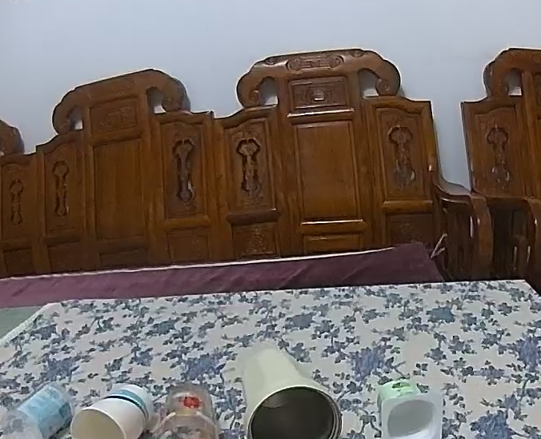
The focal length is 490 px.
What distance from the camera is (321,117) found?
1.566 meters

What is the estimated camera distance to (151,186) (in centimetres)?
165.9

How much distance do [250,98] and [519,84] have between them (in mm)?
901

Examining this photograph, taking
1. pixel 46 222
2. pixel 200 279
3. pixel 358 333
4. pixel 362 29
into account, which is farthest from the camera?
pixel 46 222

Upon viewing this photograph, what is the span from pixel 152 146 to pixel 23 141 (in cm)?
58.9

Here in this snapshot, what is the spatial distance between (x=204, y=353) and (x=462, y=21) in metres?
1.382

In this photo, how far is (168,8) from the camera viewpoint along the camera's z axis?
1.613 m

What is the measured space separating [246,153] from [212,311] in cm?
83.5

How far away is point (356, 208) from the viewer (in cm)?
153.6

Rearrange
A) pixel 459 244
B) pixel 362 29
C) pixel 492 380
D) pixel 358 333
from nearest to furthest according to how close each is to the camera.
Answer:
pixel 492 380 < pixel 358 333 < pixel 459 244 < pixel 362 29

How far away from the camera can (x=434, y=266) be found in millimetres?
1291

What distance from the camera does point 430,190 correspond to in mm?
1496

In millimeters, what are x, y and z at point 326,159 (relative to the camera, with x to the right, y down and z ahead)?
(176, -193, 1561)

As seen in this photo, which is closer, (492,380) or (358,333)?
(492,380)

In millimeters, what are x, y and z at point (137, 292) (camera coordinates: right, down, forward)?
(-380, 202, 1359)

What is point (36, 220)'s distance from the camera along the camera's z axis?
1.740m

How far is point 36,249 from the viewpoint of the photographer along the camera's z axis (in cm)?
173.5

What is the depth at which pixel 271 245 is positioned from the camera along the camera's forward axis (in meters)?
1.571

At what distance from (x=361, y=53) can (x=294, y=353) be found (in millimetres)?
1156

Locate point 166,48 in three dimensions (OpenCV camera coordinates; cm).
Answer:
(-35.1, -61.3, 163.9)

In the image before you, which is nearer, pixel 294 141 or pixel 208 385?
pixel 208 385

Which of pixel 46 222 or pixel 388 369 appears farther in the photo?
pixel 46 222

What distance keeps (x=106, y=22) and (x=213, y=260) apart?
96.7 cm
